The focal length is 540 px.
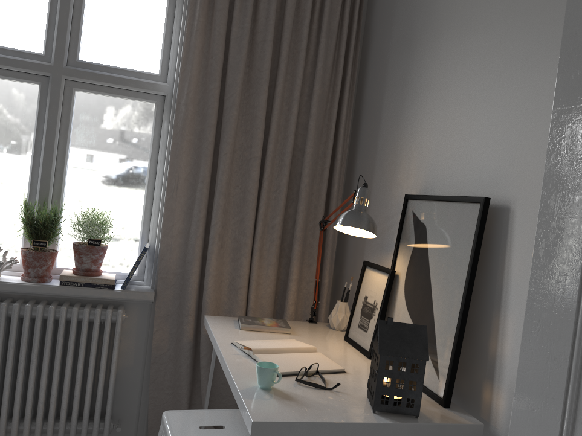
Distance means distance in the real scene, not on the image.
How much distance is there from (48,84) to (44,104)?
0.30 feet

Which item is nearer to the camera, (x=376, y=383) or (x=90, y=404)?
(x=376, y=383)

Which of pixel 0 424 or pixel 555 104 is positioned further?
pixel 0 424

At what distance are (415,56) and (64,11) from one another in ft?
5.20

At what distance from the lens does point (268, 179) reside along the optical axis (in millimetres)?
2522

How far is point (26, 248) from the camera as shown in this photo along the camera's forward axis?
244cm

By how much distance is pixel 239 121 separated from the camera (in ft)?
8.25

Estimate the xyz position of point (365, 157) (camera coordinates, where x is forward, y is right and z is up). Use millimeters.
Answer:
(2546, 353, 286)

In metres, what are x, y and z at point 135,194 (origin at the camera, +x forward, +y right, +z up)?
(2.62, -0.76, 0.11)

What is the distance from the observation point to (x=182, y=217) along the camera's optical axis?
8.12 feet

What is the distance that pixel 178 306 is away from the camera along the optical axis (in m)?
2.49

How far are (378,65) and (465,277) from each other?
4.29ft

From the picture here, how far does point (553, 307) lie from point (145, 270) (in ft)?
6.41

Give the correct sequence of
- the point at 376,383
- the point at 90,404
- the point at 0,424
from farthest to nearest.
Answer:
1. the point at 90,404
2. the point at 0,424
3. the point at 376,383

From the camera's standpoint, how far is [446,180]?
6.02 feet

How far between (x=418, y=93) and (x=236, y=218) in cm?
99

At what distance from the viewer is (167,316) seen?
8.19 feet

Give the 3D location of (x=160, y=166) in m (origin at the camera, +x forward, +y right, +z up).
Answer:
(2.59, -0.63, 0.25)

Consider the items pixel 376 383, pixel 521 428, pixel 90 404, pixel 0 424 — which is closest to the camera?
pixel 521 428

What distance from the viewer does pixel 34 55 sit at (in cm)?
244

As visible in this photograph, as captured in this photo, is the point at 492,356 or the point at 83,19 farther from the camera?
the point at 83,19

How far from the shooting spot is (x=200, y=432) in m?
1.75

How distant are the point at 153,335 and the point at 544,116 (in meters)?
1.88
